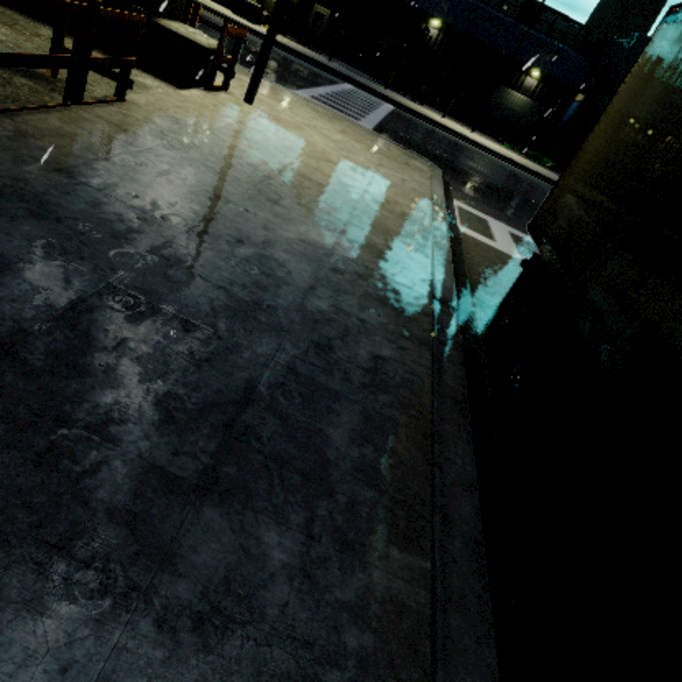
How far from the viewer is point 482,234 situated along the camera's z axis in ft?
36.6

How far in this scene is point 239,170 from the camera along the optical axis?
684 cm

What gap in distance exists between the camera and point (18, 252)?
3452 mm

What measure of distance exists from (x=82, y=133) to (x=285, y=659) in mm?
5547

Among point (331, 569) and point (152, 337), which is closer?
point (331, 569)

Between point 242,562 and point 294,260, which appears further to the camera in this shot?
point 294,260

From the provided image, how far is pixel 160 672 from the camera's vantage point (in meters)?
1.91

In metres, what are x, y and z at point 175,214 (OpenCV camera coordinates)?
(-1.58, -1.21, 4.93)

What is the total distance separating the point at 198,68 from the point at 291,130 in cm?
206

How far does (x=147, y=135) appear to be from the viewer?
640cm

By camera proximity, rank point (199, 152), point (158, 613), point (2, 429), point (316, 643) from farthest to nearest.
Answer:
point (199, 152), point (2, 429), point (316, 643), point (158, 613)

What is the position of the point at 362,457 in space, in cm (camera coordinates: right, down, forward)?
(13, 71, 328)

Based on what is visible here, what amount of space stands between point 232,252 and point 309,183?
11.1 feet

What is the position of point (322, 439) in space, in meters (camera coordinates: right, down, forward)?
(-0.11, 0.60, 3.26)

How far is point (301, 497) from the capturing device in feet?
9.26

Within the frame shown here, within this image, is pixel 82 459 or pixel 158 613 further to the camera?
pixel 82 459

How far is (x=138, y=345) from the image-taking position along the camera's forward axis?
3221mm

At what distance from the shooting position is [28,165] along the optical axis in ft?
14.7

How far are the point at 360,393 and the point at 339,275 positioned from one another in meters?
1.91

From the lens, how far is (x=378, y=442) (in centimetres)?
347

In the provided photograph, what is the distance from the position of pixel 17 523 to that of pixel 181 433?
2.86 feet

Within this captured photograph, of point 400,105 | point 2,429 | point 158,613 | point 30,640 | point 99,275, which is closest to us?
point 30,640

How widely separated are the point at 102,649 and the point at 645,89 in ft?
21.1
